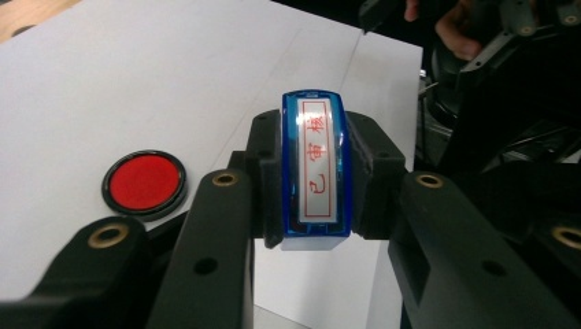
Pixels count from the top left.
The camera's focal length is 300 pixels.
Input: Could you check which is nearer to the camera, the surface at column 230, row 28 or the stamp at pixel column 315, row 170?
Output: the stamp at pixel column 315, row 170
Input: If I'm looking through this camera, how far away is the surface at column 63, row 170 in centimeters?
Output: 26.5 cm
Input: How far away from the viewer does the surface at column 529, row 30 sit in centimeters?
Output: 18.9 cm
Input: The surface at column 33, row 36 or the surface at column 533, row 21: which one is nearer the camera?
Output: the surface at column 533, row 21
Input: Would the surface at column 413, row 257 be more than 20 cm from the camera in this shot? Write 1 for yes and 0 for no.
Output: 0
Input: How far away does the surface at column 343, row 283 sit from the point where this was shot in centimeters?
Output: 24.5 cm
